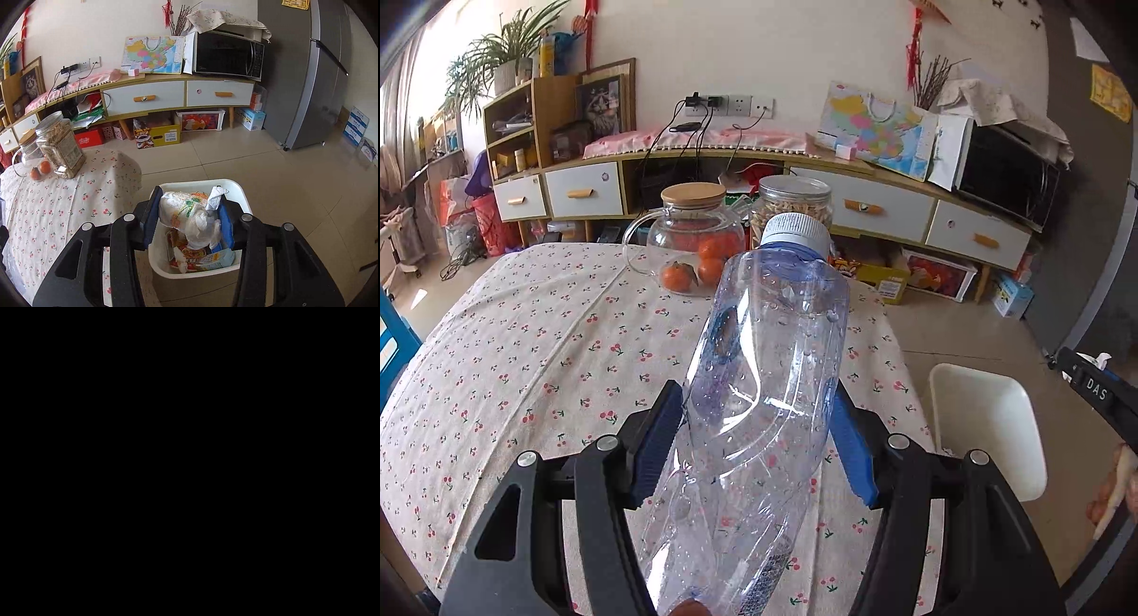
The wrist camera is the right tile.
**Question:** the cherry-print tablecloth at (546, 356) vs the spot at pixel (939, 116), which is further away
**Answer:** the spot at pixel (939, 116)

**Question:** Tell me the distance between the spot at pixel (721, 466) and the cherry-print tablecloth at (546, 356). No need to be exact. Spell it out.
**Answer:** twelve inches

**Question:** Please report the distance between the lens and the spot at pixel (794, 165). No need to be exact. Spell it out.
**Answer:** thirty inches

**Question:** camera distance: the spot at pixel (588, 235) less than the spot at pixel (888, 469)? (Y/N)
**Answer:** N

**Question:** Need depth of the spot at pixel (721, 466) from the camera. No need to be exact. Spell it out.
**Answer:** four inches

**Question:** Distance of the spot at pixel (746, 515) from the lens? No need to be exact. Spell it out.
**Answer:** four inches

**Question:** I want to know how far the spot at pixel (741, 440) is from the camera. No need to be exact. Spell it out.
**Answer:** four inches

